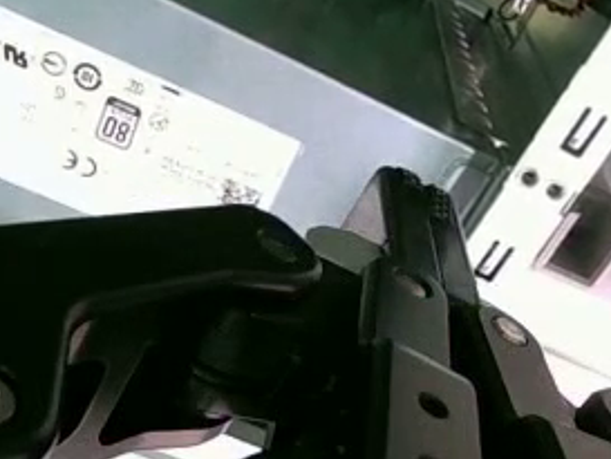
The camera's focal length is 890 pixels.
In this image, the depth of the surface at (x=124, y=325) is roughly 0.096 metres.
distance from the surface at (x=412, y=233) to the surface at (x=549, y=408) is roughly 0.041 metres
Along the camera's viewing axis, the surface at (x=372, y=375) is 0.094 metres out.
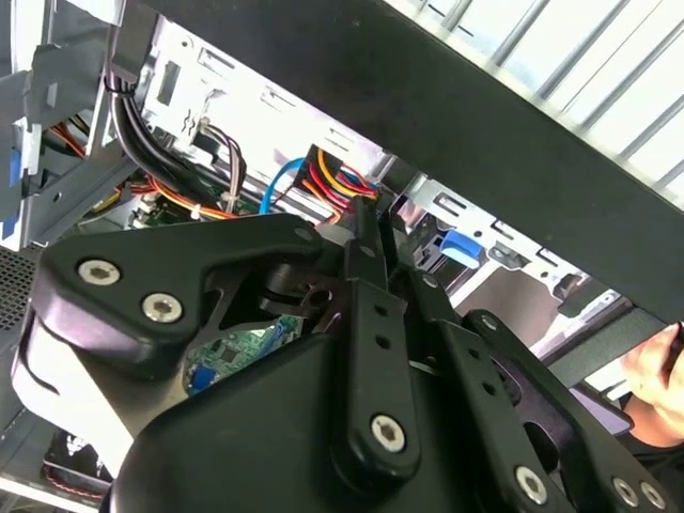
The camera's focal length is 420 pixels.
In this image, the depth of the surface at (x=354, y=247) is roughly 0.120 metres.
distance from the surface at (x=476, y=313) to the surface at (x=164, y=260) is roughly 0.085 metres
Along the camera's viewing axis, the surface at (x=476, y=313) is 0.121 metres out.
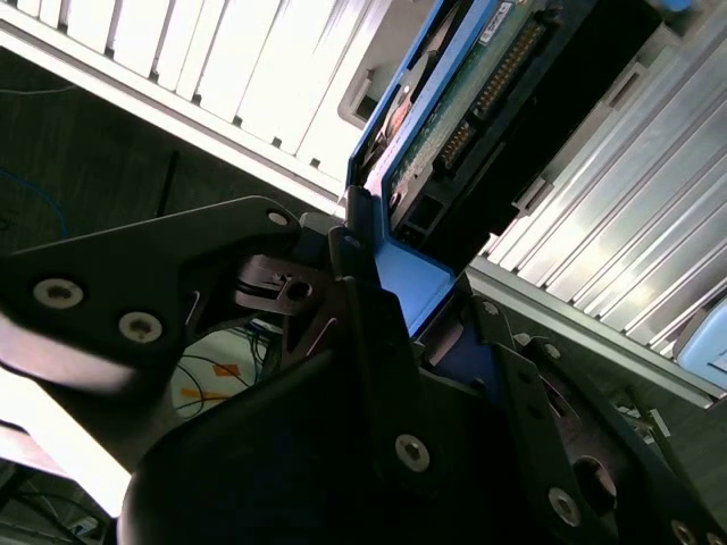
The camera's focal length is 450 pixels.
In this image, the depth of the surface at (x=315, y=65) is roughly 0.384 metres.
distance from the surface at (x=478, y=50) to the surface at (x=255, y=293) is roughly 0.094 metres
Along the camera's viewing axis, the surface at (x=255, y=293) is 0.108 metres out.
